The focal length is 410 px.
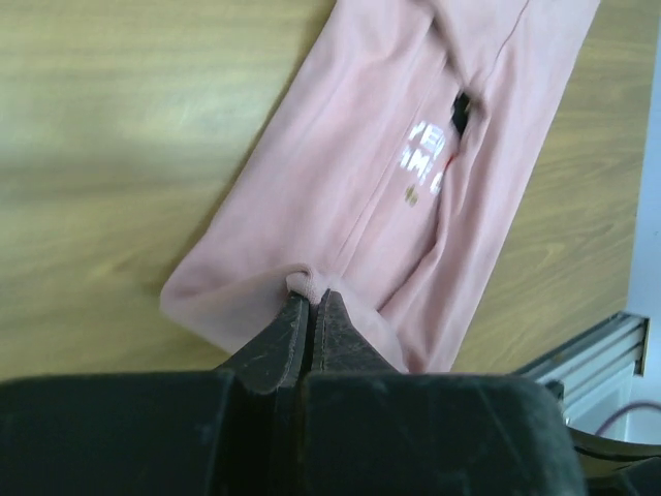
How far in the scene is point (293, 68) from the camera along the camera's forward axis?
0.228 metres

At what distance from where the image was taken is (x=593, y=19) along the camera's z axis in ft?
1.243

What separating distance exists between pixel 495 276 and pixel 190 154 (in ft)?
0.920

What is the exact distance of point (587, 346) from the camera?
493 millimetres

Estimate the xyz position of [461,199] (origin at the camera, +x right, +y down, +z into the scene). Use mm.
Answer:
(99, -42, 314)

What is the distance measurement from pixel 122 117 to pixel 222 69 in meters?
0.056

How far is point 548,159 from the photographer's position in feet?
1.245

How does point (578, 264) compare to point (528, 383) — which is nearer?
point (528, 383)

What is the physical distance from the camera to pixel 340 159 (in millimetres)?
253

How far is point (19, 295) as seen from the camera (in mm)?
177

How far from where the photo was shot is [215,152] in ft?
0.696

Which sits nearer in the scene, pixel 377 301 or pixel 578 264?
pixel 377 301

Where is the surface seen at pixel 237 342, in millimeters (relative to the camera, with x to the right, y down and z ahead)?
(-53, 48, 221)

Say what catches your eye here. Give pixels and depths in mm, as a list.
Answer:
- pink cloth [392, 154]: 275 mm

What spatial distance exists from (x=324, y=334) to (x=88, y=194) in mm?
147

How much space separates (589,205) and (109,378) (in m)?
0.504

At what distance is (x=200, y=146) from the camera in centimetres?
20.8

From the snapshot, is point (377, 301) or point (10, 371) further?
point (377, 301)
